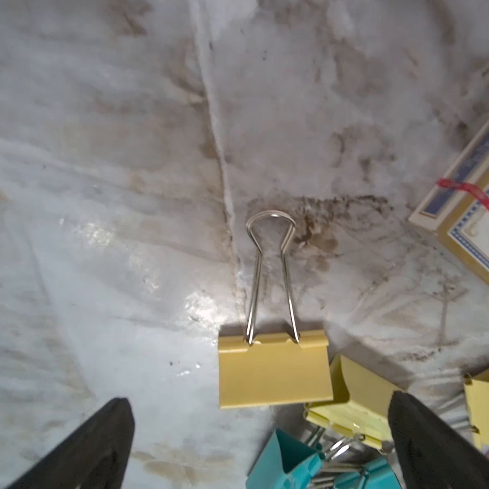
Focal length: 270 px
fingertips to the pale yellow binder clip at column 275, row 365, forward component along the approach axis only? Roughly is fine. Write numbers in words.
one inch

